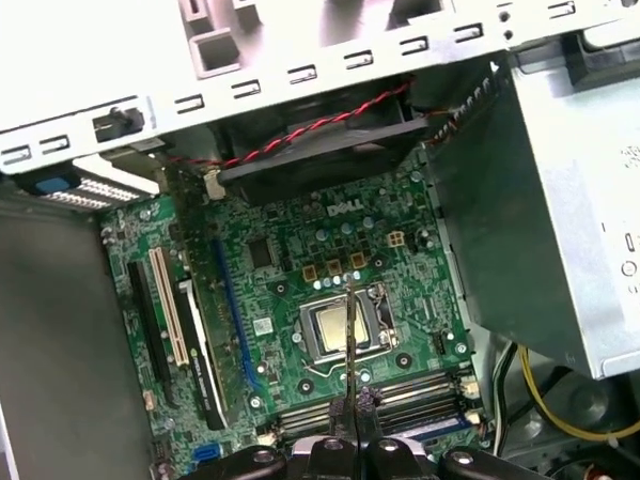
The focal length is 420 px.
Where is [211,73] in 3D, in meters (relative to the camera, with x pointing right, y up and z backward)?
(-0.074, 0.114, -0.291)

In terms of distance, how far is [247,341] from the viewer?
12.30 inches

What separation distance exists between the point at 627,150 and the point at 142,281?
0.300 metres

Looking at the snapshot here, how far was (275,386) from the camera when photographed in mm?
311

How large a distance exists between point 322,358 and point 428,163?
6.59 inches

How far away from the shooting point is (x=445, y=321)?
312 mm

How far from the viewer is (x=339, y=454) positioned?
108mm

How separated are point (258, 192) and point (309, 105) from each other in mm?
72

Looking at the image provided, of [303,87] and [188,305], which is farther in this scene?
[188,305]

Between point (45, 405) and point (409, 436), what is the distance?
0.221m

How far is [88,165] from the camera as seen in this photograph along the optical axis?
8.62 inches

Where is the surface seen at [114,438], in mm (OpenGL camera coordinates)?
(-132, -128, -269)

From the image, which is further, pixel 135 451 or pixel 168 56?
pixel 168 56

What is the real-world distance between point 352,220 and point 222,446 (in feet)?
0.632

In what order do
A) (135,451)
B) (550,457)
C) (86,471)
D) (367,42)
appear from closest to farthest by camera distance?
(367,42) < (86,471) < (135,451) < (550,457)

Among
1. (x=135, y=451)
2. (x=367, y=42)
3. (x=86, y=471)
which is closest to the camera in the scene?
(x=367, y=42)

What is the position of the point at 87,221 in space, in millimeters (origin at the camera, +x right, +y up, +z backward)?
(-170, 13, -310)

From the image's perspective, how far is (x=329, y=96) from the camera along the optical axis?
17.0cm

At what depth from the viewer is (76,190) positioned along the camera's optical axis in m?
0.251

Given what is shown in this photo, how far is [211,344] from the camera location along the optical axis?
0.242m

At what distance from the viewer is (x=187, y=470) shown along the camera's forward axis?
30.8 centimetres

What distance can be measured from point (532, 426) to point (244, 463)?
293 millimetres

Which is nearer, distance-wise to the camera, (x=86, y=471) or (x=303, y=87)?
(x=303, y=87)
